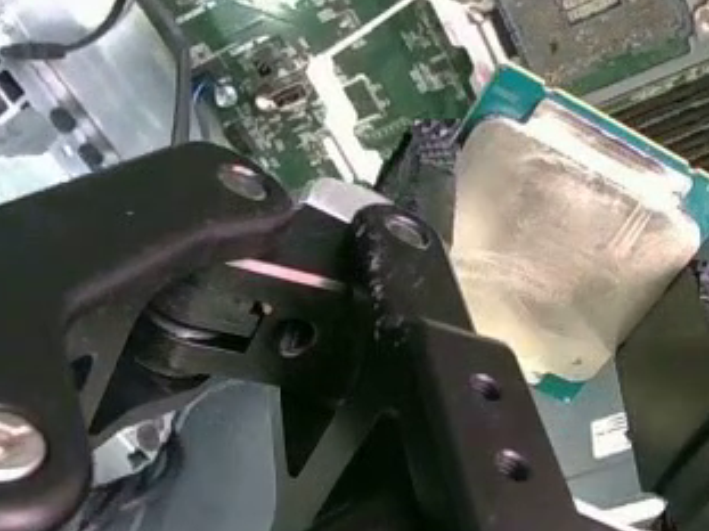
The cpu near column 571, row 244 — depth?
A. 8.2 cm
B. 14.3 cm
B.
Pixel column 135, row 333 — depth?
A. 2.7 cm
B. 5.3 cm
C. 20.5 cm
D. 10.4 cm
D.
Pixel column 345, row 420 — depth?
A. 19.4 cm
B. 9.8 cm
B.
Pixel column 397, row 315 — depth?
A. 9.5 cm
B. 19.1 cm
A.
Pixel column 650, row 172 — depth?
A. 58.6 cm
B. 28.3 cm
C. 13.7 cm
C.
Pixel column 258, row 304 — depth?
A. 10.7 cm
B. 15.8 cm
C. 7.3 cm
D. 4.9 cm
A.
